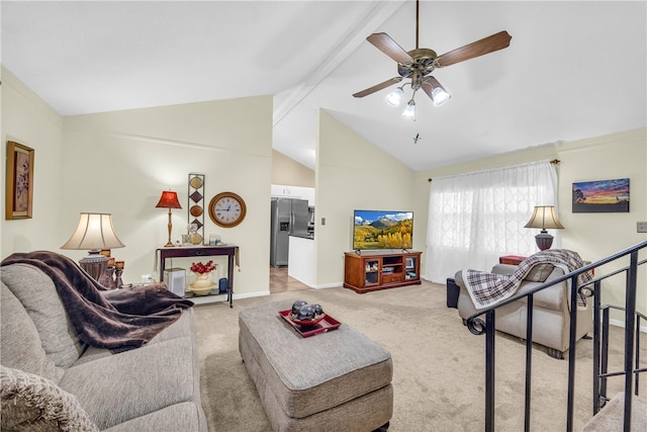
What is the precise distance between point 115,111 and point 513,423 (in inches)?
179

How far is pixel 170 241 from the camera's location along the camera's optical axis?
3.38m

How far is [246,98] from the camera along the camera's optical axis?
4008mm

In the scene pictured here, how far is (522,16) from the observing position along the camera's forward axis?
221 cm

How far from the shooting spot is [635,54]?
2268mm

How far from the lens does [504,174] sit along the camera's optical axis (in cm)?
419

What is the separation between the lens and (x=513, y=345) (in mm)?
2549

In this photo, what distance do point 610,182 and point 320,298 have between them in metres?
3.76

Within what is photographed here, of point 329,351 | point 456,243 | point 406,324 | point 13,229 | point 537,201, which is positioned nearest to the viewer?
point 329,351

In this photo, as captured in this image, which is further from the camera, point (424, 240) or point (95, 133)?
point (424, 240)

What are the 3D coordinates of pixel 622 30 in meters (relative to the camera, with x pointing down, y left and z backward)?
(-1.41, -2.27, -2.13)

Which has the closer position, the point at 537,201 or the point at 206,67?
the point at 206,67

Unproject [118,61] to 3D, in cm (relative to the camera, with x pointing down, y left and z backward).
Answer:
(-120, 159, -218)

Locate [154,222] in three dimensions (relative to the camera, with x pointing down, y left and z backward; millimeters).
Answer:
(75, 2093, -3455)

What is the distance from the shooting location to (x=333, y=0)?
7.09 ft

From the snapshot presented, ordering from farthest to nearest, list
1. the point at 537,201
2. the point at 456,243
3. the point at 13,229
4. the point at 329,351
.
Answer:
the point at 456,243 > the point at 537,201 > the point at 13,229 > the point at 329,351

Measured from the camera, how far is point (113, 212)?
3252mm

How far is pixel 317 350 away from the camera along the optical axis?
1.52 meters

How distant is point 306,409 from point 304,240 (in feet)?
12.2

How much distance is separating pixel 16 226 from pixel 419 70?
339 centimetres

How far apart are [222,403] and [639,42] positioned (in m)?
4.01

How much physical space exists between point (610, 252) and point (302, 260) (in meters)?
4.09

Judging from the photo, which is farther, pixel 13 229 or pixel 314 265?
pixel 314 265
